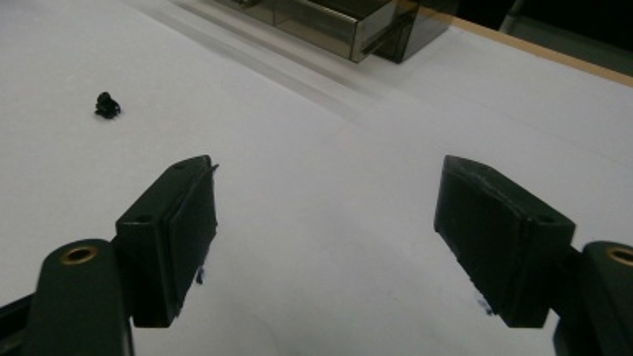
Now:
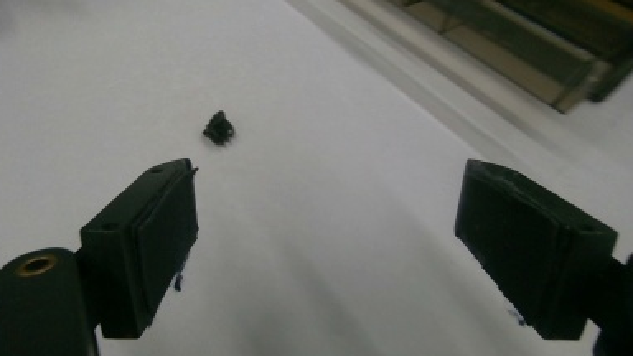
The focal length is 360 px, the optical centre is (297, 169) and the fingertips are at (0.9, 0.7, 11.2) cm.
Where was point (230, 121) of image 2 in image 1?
[114, 99]
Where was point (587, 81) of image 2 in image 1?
[357, 38]
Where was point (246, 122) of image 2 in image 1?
[130, 101]
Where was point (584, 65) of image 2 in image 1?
[353, 27]
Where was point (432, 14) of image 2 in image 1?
[263, 12]
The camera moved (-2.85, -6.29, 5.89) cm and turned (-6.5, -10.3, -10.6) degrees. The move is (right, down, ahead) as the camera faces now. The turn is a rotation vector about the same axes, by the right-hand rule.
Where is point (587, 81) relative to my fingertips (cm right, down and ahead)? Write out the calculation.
In image 1: (357, 38)
Lens distortion: small
Corrected for the turn = (357, 38) rotated by (6.5, 10.3, 10.6) degrees = (461, 2)
Parallax in x = 461 - 587 = -126 px
Pixels from centre = 461 - 297 = 164 px
Depth = (focal length * move right - pixels from centre * move ahead) / parallax = (360 * (-2.85) - 164 * 5.89) / (-126) = (-1026 - 965.96) / (-126) = -1991.96 / (-126) = 15.8 cm
Right of the camera: about 12.9 cm
Down from the camera: about -3.9 cm
Offset = (right, down, depth) - fingertips = (12.9, -3.9, 15.8) - (0.9, 0.7, 11.2) = (12.0, -4.6, 4.6) cm
Between the fingers? no
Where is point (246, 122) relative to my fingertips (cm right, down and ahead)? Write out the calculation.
In image 1: (130, 101)
Lens distortion: small
Corrected for the turn = (130, 101) rotated by (6.5, 10.3, 10.6) degrees = (217, 40)
Parallax in y = 40 - 122 = -82 px
Pixels from centre = 40 - 169 = -129 px
Depth = (focal length * move down - pixels from centre * move ahead) / parallax = (360 * (-6.29) - (-129) * 5.89) / (-82) = (-2264.4 - (-759.81)) / (-82) = -1504.59 / (-82) = 18.3 cm
Right of the camera = (x - centre x) * depth / focal length = (246 - 297) * 18.3 / 360 = -2.6 cm
Down from the camera = (y - centre y) * depth / focal length = (122 - 169) * 18.3 / 360 = -2.4 cm
Offset = (right, down, depth) - fingertips = (-2.6, -2.4, 18.3) - (0.9, 0.7, 11.2) = (-3.5, -3.1, 7.1) cm
Between the fingers? no
